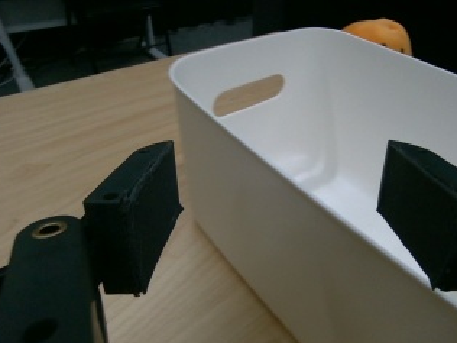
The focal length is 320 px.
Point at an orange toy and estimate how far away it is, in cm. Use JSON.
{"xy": [382, 31], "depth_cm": 36.1}
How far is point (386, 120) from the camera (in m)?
0.286
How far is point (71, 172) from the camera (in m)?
0.334
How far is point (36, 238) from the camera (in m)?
0.067
